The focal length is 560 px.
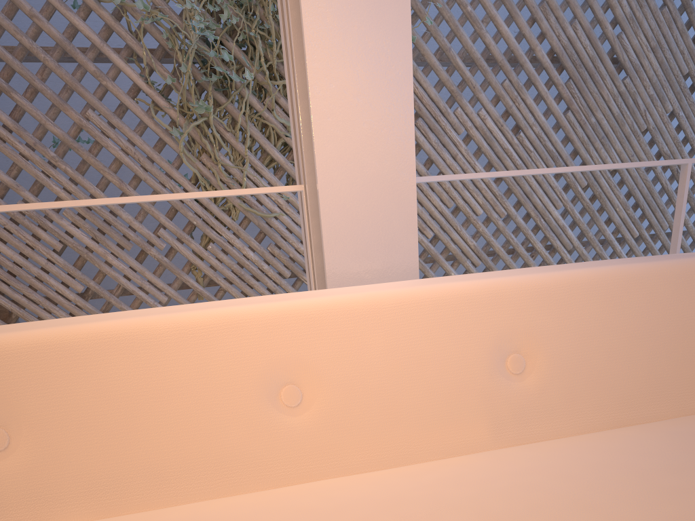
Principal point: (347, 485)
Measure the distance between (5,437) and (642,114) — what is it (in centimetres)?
328

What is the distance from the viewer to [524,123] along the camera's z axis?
247cm

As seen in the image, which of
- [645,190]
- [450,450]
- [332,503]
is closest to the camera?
[332,503]

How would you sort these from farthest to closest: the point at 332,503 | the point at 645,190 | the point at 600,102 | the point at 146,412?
1. the point at 645,190
2. the point at 600,102
3. the point at 146,412
4. the point at 332,503

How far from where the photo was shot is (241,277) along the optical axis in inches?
89.7

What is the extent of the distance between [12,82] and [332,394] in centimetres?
366

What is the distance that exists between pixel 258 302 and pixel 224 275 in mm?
1919

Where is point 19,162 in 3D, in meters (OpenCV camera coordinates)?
(-1.11, -1.10, 1.90)

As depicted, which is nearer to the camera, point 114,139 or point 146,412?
point 146,412

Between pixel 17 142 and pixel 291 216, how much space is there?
0.96 metres

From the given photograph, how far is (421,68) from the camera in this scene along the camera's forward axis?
3411mm

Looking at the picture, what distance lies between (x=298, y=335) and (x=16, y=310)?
2.00m

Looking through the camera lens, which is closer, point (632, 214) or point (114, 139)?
point (114, 139)

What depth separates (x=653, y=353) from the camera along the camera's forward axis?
57cm

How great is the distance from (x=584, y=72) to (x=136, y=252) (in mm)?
2538

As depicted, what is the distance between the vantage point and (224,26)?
2.00 meters

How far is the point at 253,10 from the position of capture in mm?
1993

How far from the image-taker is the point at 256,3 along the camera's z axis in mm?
1975

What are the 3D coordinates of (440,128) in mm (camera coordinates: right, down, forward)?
(390, -1501, 2351)

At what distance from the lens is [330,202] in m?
0.81

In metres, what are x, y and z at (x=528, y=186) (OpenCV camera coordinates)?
(0.84, -1.38, 2.58)

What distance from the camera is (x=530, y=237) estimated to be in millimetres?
2676

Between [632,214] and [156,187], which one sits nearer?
[156,187]
